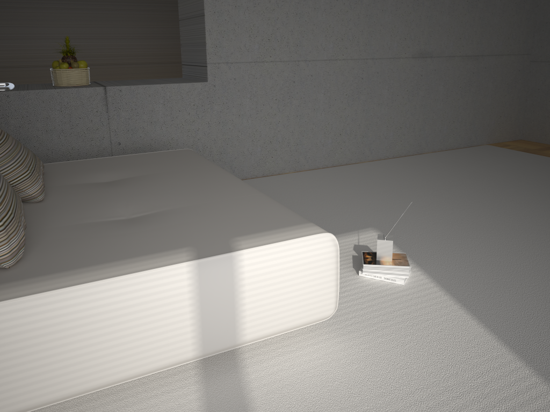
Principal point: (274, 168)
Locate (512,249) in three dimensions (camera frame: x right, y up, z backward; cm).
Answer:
(157, -54, -314)

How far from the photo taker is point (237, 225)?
2204 mm

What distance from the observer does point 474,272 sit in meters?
2.83

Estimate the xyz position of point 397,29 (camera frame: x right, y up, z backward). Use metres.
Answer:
(1.39, 1.58, -5.40)

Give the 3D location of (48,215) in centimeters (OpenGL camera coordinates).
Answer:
(-113, -24, -237)

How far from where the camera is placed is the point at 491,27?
605 centimetres

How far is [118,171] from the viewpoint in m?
3.23

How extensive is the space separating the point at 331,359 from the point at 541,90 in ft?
19.1

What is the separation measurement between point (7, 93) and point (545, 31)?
634 centimetres

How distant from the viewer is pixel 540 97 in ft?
21.2

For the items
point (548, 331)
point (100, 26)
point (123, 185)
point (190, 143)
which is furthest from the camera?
point (100, 26)

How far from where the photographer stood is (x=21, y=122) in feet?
12.8

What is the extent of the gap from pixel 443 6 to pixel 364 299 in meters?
4.32

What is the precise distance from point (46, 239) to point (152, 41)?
6668 millimetres

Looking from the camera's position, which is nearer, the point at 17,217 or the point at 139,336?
the point at 139,336

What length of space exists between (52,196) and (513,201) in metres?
3.61

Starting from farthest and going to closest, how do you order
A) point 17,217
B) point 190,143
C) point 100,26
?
point 100,26, point 190,143, point 17,217

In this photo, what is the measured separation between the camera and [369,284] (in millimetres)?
2706

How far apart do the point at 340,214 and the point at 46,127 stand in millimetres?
2553

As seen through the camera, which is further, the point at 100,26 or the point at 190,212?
the point at 100,26

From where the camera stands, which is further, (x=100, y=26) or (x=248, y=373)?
(x=100, y=26)

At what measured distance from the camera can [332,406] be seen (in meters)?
1.79

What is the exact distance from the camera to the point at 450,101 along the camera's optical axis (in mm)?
6008
